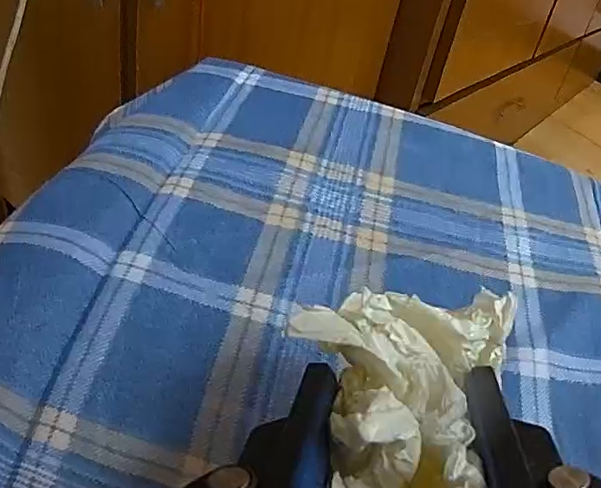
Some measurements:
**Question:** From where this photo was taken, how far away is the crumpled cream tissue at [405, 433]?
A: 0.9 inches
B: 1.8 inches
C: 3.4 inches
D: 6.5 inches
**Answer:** C: 3.4 inches

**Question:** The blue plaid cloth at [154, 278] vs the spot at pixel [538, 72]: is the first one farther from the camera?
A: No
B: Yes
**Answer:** A: No

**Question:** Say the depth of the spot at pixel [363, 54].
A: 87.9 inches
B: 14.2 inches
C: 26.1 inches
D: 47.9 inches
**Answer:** C: 26.1 inches

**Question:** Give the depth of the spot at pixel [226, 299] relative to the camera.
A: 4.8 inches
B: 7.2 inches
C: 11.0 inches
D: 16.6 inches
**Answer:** B: 7.2 inches

